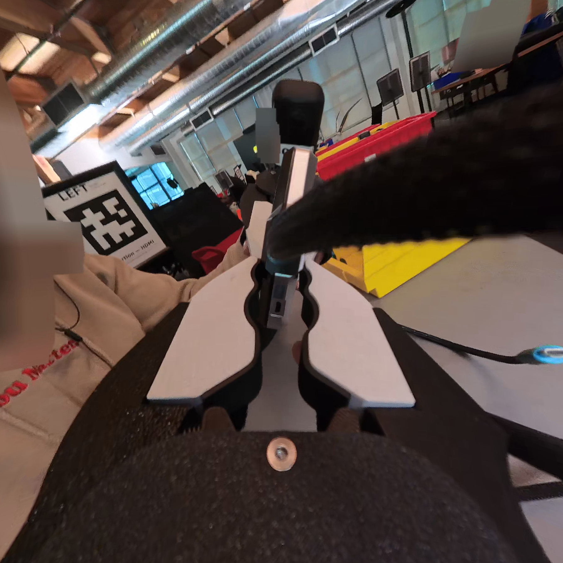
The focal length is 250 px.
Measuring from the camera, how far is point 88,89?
3230 mm

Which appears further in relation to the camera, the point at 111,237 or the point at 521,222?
the point at 111,237

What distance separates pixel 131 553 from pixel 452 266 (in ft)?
1.524

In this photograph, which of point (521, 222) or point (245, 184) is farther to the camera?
point (245, 184)

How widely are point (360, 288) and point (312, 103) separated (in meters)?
0.313

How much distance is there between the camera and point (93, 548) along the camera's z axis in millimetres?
39

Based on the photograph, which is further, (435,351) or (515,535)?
(435,351)

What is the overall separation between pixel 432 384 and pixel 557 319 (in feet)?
1.009

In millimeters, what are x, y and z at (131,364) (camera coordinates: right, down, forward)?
(-42, 23, 71)

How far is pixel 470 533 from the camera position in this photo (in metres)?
0.041

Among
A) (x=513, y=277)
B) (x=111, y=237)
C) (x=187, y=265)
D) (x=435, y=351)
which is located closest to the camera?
(x=435, y=351)

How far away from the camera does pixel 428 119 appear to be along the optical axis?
2.646 ft

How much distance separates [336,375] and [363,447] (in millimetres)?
20

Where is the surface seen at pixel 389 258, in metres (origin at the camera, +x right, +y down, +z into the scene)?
(0.164, -0.035, 0.378)

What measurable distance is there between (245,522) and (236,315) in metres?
0.056

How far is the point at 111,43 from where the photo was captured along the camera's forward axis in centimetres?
346.4

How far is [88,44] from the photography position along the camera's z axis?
3.110m

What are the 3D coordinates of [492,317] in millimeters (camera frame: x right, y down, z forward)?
(245, 41, 290)

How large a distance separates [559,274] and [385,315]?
1.179 feet

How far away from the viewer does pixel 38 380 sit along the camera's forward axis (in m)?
0.304

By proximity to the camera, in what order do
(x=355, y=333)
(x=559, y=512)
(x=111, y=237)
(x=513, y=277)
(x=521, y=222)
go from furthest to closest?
(x=111, y=237), (x=513, y=277), (x=559, y=512), (x=355, y=333), (x=521, y=222)

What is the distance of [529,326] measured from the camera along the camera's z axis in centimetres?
26.3

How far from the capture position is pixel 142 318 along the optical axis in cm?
45.7
